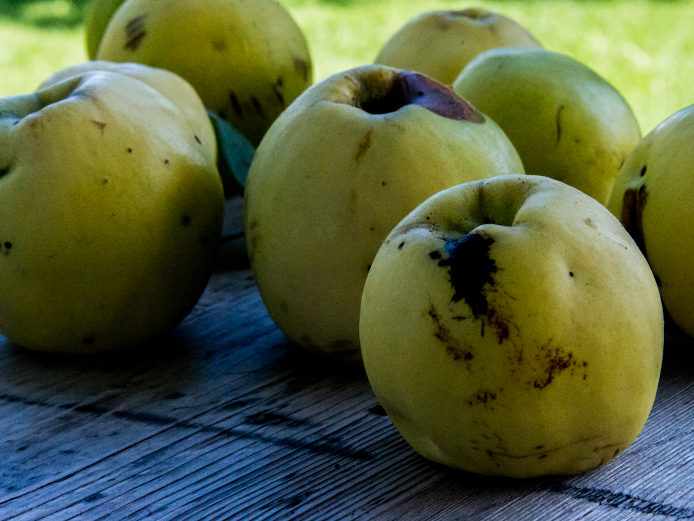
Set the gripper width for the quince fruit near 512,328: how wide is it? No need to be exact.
Approximately 0.08 m.
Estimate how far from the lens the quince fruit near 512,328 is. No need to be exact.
Approximately 0.33 m.
